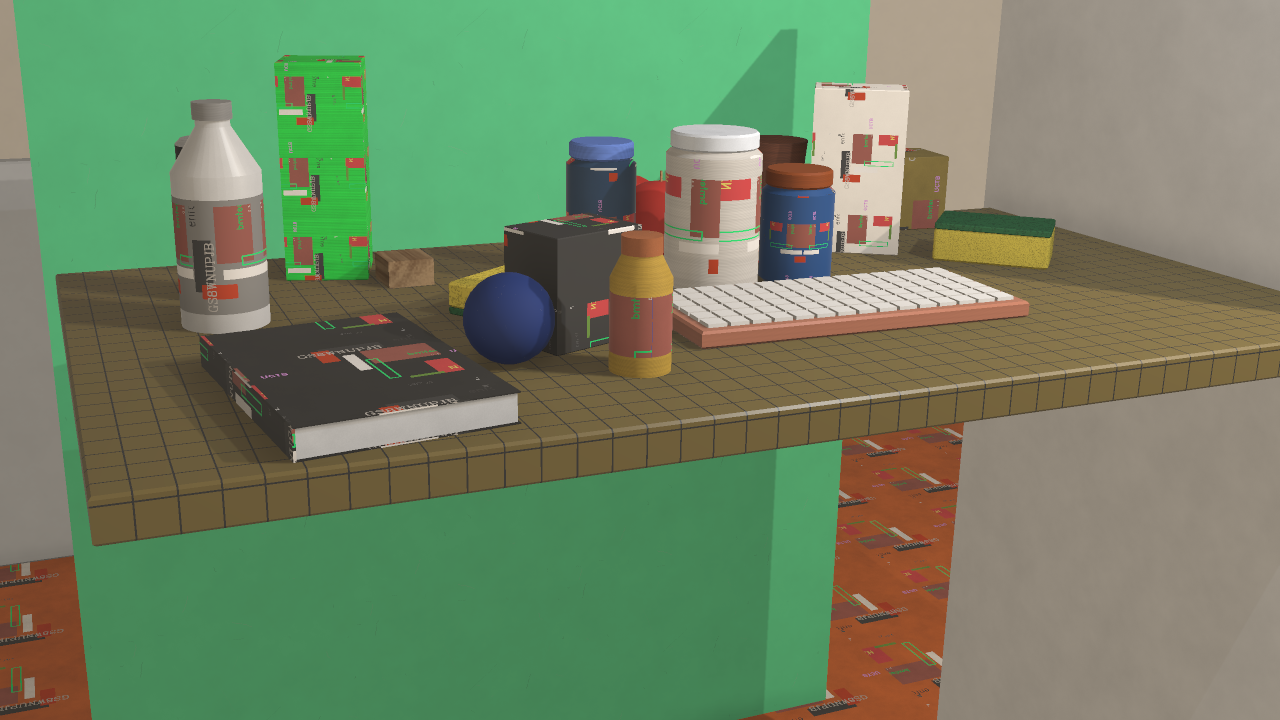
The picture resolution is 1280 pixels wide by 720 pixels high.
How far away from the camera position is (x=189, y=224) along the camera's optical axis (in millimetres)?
1052

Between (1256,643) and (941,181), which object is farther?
(941,181)

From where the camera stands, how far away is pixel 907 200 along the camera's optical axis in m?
1.500

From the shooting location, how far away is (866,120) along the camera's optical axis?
4.436ft

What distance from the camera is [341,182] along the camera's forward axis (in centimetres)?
122.1

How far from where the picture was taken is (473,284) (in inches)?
44.42

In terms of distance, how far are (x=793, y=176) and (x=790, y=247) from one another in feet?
0.206

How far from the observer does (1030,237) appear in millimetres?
1333

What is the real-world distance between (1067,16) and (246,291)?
0.926 metres

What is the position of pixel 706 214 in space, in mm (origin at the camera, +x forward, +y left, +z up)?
(1183, -57, 124)

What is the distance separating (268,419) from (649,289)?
27.5 cm

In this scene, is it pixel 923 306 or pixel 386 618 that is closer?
pixel 923 306

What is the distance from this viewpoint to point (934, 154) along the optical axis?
151.2cm

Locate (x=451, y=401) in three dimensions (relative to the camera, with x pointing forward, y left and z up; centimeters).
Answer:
(86.1, 11.7, -2.6)

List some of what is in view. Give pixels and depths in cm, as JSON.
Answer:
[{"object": "bottle", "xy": [640, 308], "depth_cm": 97.1}, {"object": "block", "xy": [404, 268], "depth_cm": 122.1}]

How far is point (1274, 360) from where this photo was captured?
1.107 m

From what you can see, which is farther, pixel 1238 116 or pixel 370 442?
pixel 1238 116

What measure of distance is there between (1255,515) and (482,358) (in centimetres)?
77.9
